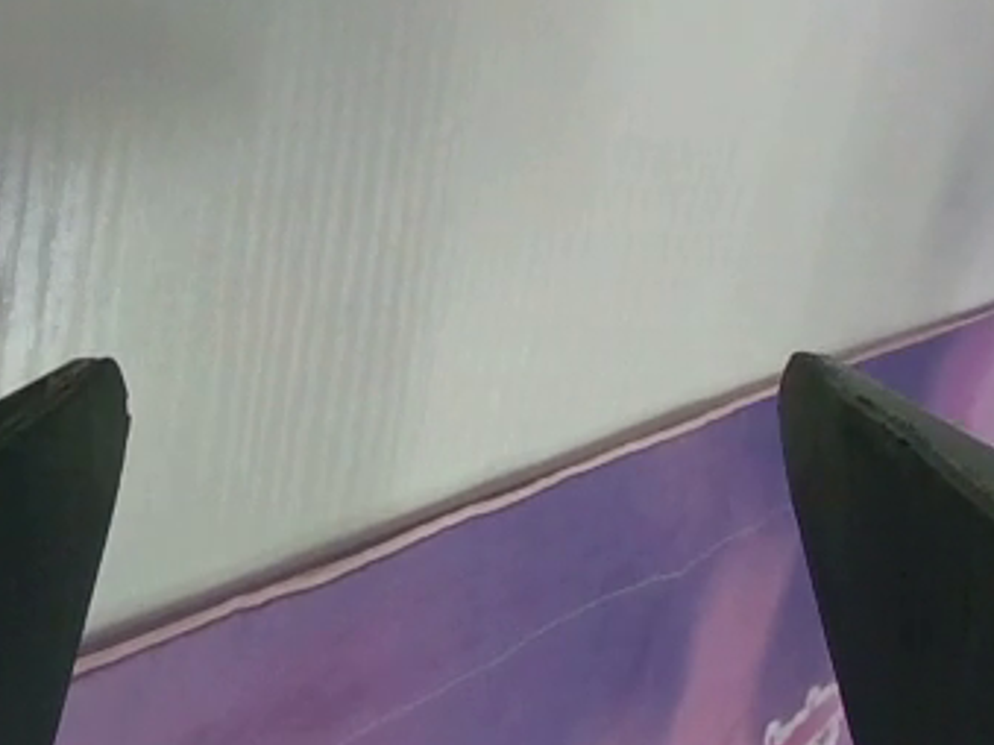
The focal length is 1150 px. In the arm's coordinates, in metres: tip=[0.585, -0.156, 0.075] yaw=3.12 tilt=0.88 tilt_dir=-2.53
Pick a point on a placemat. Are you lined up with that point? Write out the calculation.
Placemat: at (661, 702)
Going straight down, the gripper lands at: (242, 273)
Offset right in the image: about 0.131 m
Offset up in the image: about -0.181 m
Image right, in the arm's axes = (cos(yaw), sin(yaw)) = (cos(3.12), sin(3.12)) = (-1.000, 0.022)
Image up, in the arm's axes = (-sin(yaw), cos(yaw)) = (-0.022, -1.000)
Move = offset right * image right + offset up * image up = 0.131 * (-1.000, 0.022) + (-0.181) * (-0.022, -1.000) = (-0.127, 0.184) m
Target = tip + move = (0.585, -0.156) + (-0.127, 0.184) = (0.458, 0.028) m
Length of the move = sqrt((-0.127)^2 + 0.184^2) = 0.224 m
Lined up (within 0.02 m)? 0.224 >= 0.02, so no
